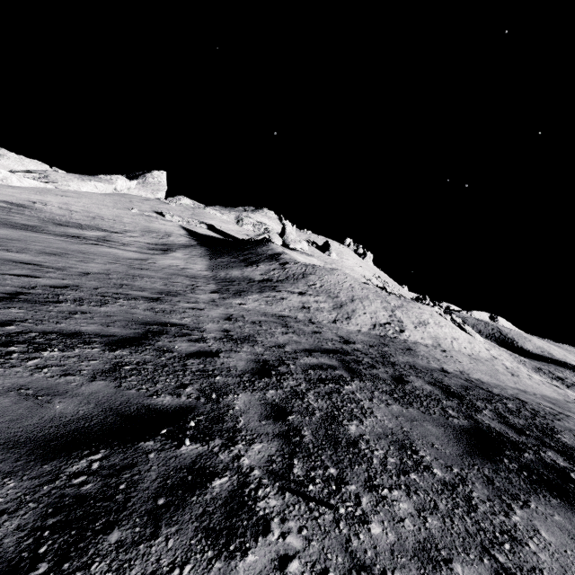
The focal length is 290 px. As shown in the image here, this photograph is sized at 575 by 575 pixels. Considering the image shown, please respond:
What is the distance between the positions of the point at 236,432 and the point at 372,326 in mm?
12452

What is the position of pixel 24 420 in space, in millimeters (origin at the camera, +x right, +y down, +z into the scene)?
(-1896, 963, 2074)

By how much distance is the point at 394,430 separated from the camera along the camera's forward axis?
3.42m

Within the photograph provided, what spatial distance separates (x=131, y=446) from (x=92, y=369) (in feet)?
5.06

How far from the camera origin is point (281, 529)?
65.0 inches

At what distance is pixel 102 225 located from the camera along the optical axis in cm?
2436

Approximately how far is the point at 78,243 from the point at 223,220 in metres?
33.4

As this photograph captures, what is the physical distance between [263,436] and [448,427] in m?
2.85

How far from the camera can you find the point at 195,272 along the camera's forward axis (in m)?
16.0

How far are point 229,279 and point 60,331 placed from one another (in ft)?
38.9

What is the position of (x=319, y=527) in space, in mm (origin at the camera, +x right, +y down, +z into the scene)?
(191, 1442, 1726)

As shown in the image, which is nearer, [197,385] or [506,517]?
[506,517]

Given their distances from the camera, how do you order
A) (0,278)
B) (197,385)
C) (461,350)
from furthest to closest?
(461,350) > (0,278) > (197,385)

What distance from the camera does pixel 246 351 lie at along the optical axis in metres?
5.54

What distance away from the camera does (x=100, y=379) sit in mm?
2986

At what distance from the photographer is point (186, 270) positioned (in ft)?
51.7

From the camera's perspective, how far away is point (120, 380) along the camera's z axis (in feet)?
10.1

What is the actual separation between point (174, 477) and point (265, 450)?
2.54 ft

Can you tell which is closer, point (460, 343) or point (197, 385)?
point (197, 385)

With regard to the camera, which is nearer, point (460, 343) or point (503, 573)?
point (503, 573)

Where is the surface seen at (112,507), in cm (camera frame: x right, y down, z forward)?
(-94, 118, 154)

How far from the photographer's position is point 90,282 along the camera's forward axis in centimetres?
833

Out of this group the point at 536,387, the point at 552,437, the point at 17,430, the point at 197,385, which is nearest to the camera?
the point at 17,430
